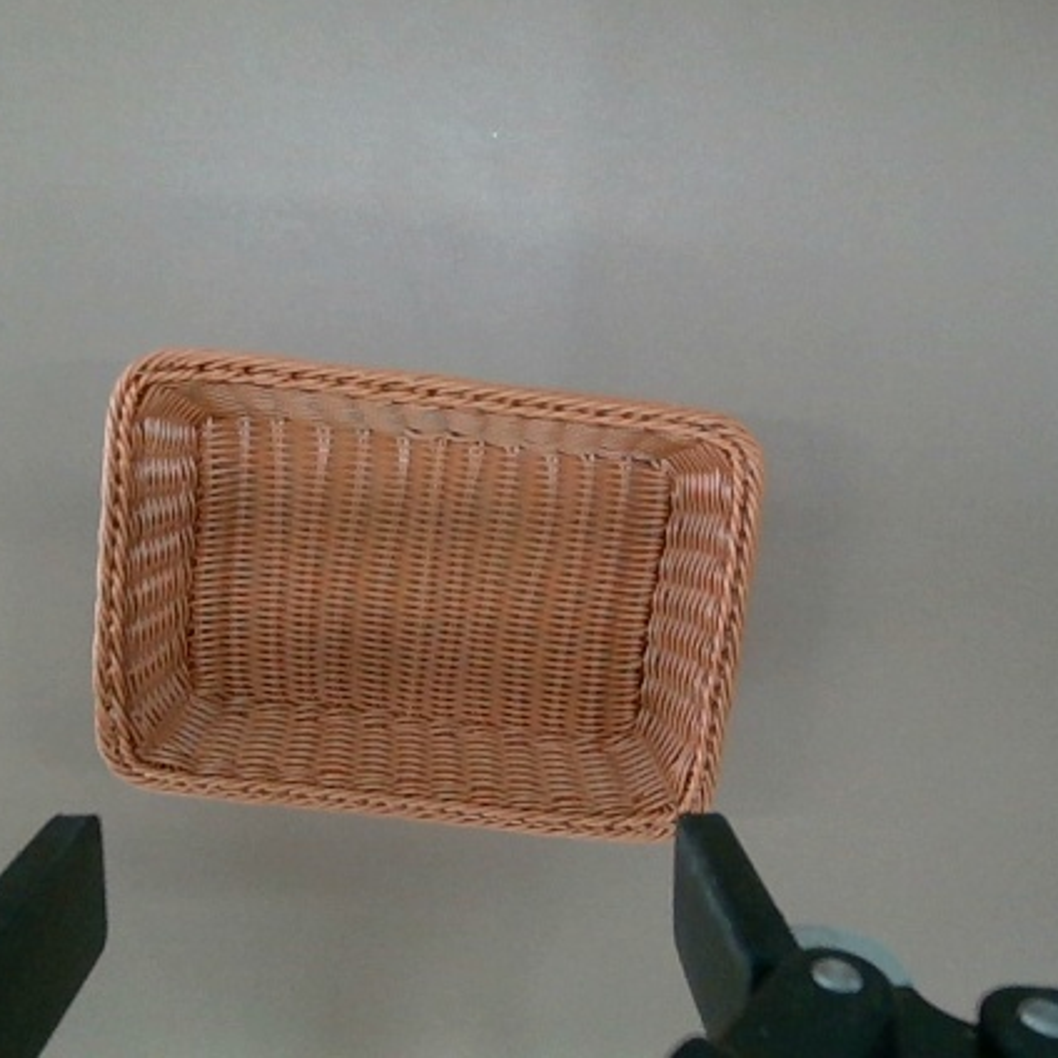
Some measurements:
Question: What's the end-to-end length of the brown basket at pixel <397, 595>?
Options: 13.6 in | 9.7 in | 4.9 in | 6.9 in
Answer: 13.6 in

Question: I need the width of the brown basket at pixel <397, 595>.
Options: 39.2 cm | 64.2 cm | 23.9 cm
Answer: 23.9 cm

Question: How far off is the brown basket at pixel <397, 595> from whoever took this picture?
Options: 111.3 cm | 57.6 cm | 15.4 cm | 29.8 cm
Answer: 57.6 cm

